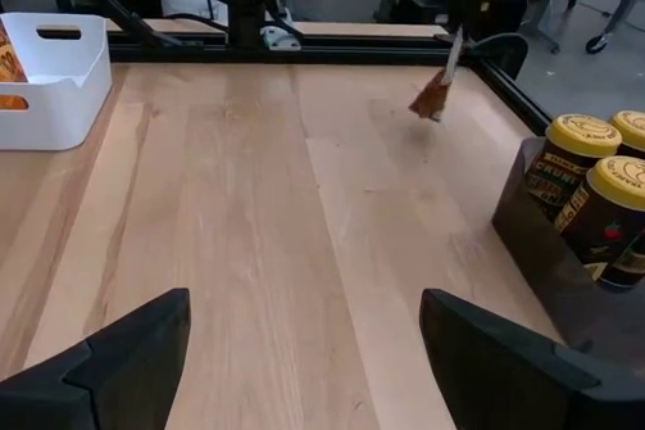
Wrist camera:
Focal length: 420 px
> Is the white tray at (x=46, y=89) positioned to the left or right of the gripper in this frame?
left
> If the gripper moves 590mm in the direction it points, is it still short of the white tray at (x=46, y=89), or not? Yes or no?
No
